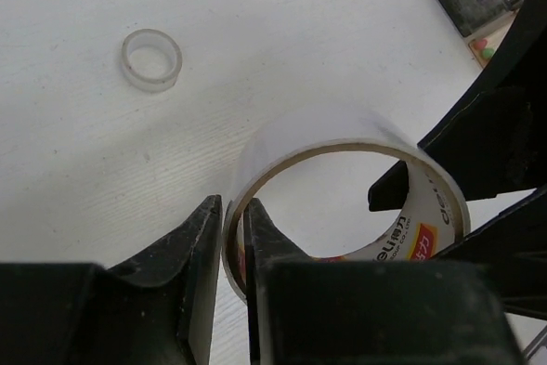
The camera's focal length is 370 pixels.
### To grab the tape roll @ (433, 220), do I steer left or right?
right

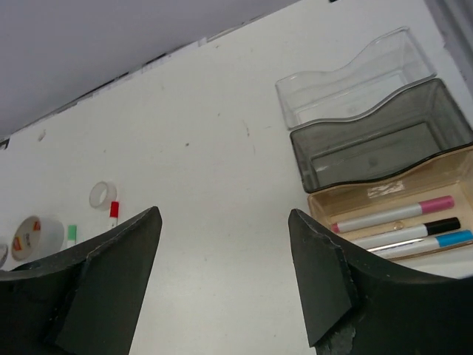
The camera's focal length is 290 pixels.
### To grab the red-capped marker @ (115, 205), do I steer left or right?
left

